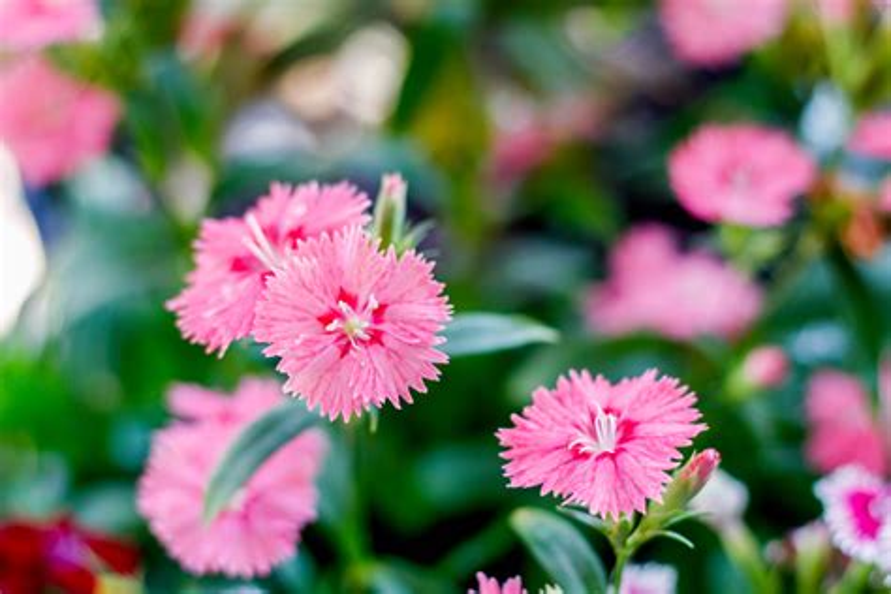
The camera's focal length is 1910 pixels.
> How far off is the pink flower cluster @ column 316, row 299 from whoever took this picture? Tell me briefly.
The pink flower cluster @ column 316, row 299 sits about 30.6 centimeters away.
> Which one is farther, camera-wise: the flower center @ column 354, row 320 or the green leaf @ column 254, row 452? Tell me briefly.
The green leaf is deeper.
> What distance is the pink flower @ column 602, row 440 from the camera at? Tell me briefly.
About 30.6 centimeters.
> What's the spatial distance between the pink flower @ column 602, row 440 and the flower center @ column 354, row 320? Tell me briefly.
It comes to 4.4 centimeters.
